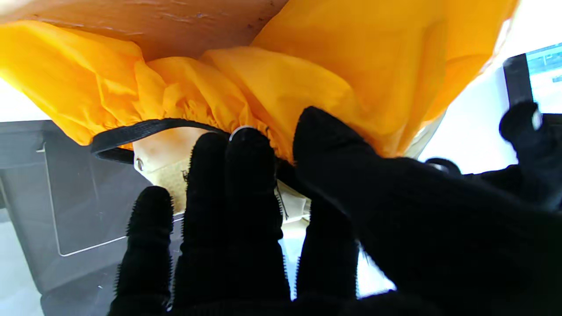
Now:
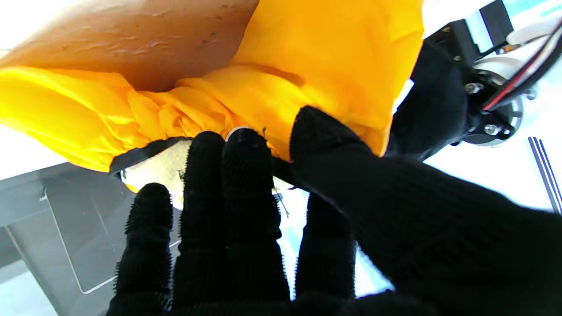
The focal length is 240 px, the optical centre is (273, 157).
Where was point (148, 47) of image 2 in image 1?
[194, 18]
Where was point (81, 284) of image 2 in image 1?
[60, 246]
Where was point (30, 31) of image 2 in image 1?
out of view
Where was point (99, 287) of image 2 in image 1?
[79, 252]
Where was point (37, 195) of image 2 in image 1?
[35, 146]
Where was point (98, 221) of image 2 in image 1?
[91, 185]
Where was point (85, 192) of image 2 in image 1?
[84, 154]
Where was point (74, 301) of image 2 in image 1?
[51, 261]
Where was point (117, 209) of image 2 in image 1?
[113, 177]
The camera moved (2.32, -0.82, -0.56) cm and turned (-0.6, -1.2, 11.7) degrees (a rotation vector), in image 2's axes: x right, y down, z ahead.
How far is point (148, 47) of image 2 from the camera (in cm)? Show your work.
Same point in image 1: (194, 18)
Lens distortion: small
Without the rotation = (194, 18) rotated by (0.6, 1.2, -11.7) degrees = (172, 34)
Shift in x = 172 - 148 = 24 px
Pixels from centre = 172 - 273 = -101 px
Depth = (focal length · move right - pixels from centre · move ahead) / shift = (240 · 2.32 - (-101) · (-0.56)) / 24 = (556.8 - 56.56) / 24 = 500.24 / 24 = 20.8 cm
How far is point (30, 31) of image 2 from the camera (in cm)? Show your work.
Same point in image 1: out of view, so can't triangulate
Depth by eye ≈ 14.3 cm
